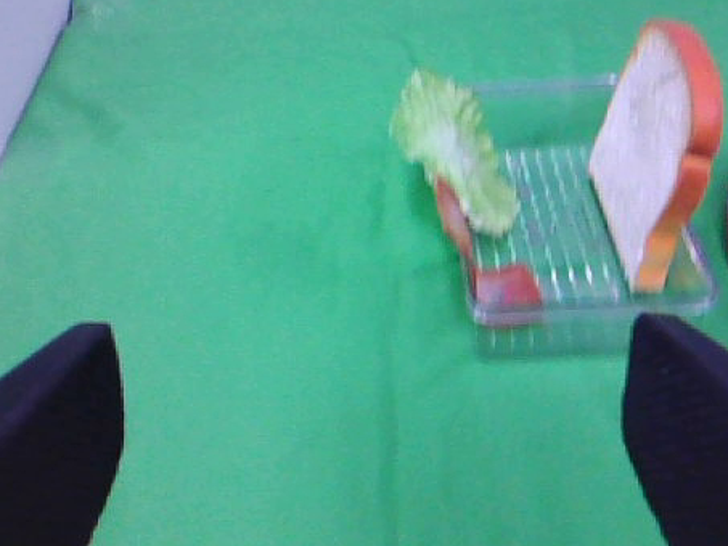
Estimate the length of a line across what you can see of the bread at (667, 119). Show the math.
Physical span ~ 14.3 cm
Edge pixels: (617, 252), (699, 36)
Span in pixels = sqrt((699 - 617)**2 + (252 - 36)**2) = 231 px
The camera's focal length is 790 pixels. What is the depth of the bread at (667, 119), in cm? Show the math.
Distance = focal length * physical span / span in pixels = 790 * 14.3 / 231 = 48.9 cm
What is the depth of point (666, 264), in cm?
45.8
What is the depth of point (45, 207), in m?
0.56
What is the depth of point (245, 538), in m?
0.39
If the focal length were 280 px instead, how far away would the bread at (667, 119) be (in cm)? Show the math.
Distance = focal length * physical span / span in pixels = 280 * 14.3 / 231 = 17.3 cm
